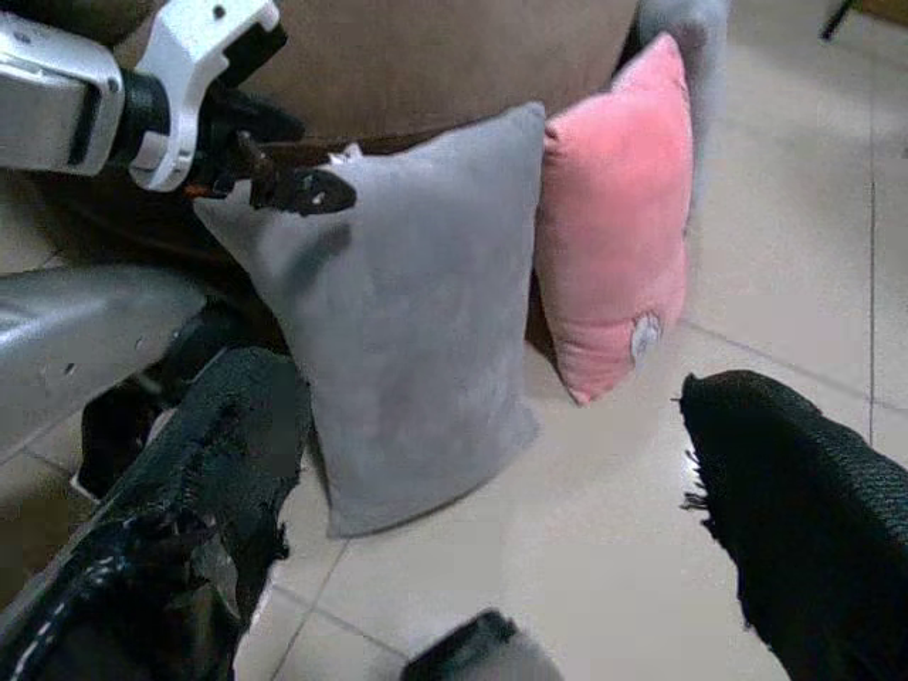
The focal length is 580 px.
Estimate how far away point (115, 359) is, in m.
0.379
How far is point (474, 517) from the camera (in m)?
0.669
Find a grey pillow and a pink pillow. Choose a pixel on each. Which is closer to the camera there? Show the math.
Grey pillow: at (405, 304), depth ≈ 44.8 cm
Pink pillow: at (617, 236), depth ≈ 61.2 cm
Comparison: 44.8 < 61.2
Closer to the camera: grey pillow
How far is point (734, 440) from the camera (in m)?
0.086
